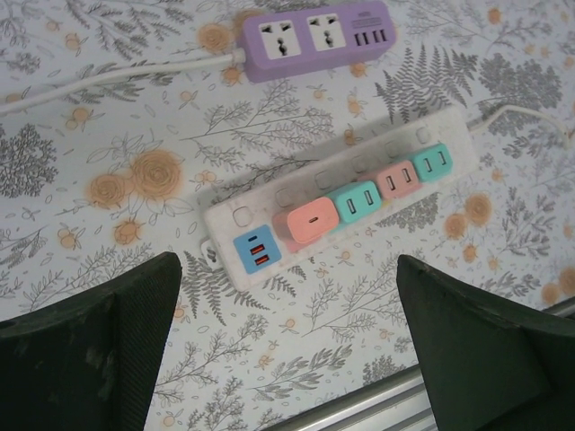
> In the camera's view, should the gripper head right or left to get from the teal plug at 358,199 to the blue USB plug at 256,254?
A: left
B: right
A
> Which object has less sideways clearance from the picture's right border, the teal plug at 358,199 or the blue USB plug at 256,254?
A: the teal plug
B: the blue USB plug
A
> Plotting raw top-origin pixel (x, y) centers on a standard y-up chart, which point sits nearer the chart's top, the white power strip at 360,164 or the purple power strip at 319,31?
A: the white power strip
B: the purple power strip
A
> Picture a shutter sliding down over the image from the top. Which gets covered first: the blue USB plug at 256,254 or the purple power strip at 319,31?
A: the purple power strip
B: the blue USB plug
A
